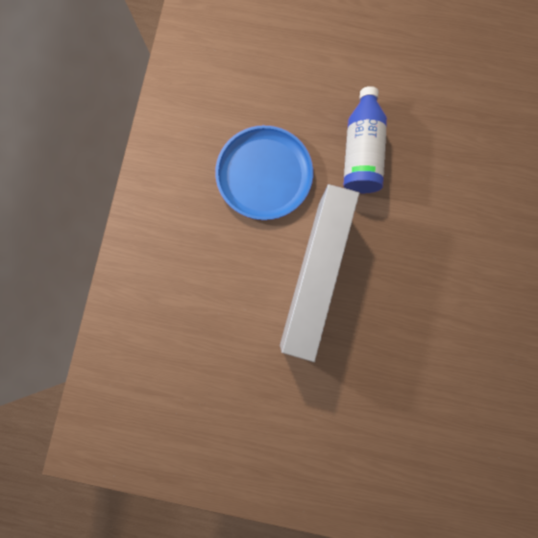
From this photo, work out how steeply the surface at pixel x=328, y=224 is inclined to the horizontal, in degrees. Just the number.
0
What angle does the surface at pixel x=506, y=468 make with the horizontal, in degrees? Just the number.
0
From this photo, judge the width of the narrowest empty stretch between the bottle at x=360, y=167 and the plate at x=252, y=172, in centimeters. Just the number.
5.2
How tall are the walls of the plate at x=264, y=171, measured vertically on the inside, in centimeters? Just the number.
1.4
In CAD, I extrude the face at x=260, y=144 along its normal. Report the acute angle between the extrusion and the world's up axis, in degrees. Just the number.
1
